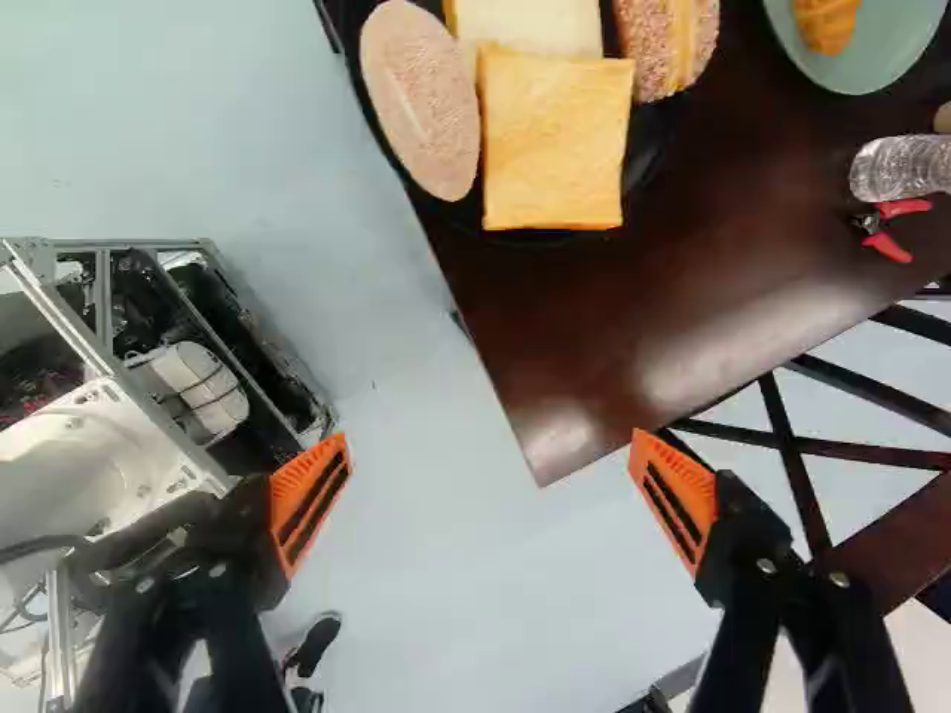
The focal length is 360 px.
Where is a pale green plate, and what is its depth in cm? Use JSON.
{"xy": [872, 61], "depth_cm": 30.7}
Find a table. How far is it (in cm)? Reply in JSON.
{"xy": [653, 314], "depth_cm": 35.0}
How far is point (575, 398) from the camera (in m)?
0.360
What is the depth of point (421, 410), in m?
1.080
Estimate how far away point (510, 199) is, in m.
0.258
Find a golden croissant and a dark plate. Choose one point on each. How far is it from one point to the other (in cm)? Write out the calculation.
Golden croissant: pixel (825, 20), depth ~ 27.0 cm
Dark plate: pixel (650, 161), depth ~ 28.8 cm
Difference across the image ~ 18.6 cm
Depth difference = 28.8 - 27.0 = 1.8 cm
Distance = sqrt(difference across the image**2 + depth difference**2) = sqrt(18.6**2 + 1.8**2) = 18.7 cm
